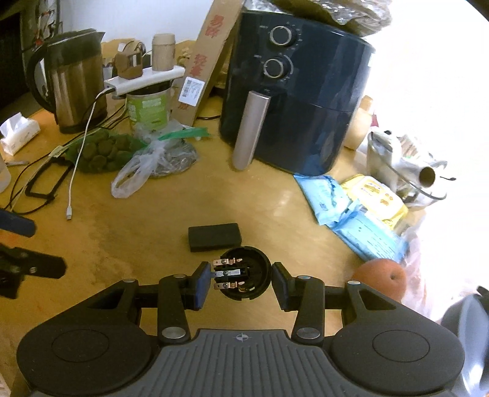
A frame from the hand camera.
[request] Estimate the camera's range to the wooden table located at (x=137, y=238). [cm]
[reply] 29.4 centimeters, roughly.
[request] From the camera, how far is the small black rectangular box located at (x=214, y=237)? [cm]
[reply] Somewhere near 29.6 centimeters.
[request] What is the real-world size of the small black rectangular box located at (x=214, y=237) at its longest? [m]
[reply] Probably 0.069 meters.
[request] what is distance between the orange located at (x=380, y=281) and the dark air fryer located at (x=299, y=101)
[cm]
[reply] 28.5 centimeters
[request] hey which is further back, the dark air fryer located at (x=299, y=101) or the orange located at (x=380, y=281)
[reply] Looks like the dark air fryer.
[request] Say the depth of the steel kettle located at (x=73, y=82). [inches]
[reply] The steel kettle located at (x=73, y=82) sits about 14.6 inches away.
